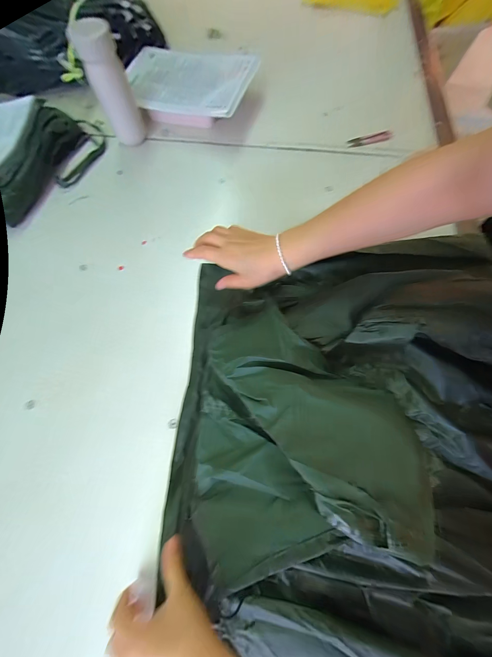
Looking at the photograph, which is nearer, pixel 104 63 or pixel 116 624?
pixel 116 624

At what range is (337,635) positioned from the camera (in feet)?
0.88

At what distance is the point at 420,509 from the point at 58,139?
87.0cm

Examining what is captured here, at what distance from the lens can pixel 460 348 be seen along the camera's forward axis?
0.34 metres

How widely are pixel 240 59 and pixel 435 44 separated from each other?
2128mm

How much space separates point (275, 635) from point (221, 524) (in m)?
0.12

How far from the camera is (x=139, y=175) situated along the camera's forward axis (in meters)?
0.55

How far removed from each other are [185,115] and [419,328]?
2.047ft

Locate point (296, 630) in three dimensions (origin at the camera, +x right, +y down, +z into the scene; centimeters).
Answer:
(5.4, 32.2, 27.5)

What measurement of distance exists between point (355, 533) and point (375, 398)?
0.514 ft

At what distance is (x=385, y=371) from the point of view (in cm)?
38.3

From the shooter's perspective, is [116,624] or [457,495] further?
[457,495]

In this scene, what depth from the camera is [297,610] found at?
28.3cm

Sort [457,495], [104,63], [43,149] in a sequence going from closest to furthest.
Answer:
[457,495], [104,63], [43,149]

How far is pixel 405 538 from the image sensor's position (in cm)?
23.1

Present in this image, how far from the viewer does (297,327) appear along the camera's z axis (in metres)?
0.38

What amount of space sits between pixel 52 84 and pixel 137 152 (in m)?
0.29

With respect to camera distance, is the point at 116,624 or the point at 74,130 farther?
the point at 74,130

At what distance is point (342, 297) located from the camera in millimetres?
385

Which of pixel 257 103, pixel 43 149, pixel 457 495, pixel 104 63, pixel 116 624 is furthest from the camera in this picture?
pixel 257 103

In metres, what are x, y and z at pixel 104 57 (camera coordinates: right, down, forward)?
(-0.237, -0.455, 0.433)

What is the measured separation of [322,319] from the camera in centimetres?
38.2

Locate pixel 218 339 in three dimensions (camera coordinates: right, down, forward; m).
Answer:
(-0.041, 0.017, 0.387)
